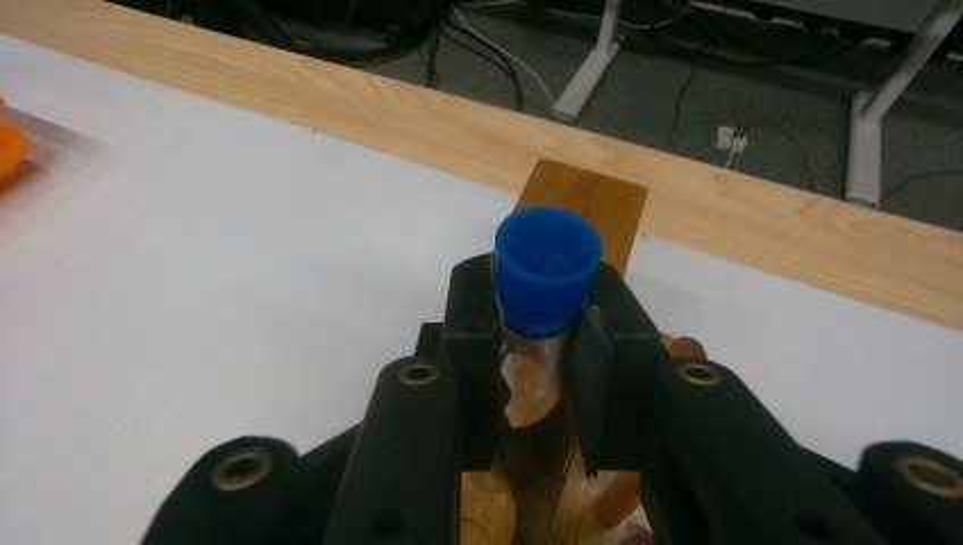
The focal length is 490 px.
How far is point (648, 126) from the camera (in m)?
1.340
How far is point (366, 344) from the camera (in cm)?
21.1
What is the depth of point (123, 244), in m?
0.241
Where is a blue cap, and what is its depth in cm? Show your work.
Location: (546, 239)
Endpoints: (548, 207), (548, 334)
Apparent span = 334 − 207 = 127 px
True span ≈ 2.2 cm
Depth = focal length × true span / apparent span = 490 × 2.2 / 127 = 8.5 cm
